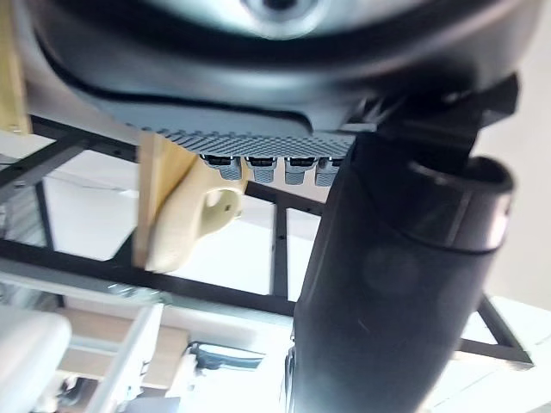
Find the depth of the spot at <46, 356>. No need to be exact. It's 85 cm away.
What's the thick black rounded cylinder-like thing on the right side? It looks like a smooth black part of the robot or gripper hardware, though its exact function isn't clear.
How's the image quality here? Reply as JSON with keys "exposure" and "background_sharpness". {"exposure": "bright, with washed-out white areas", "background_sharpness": "soft"}
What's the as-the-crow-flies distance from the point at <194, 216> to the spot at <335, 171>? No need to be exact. Around 19 cm.
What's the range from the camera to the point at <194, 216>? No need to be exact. It's roughly 25 cm from the lens.
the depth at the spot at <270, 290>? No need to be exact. Approximately 30 cm.
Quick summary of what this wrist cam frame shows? A close-up of dark robot or gripper hardware in front of a black metal frame, with a cream-coloured curved object and some blurry white and tan items behind it.
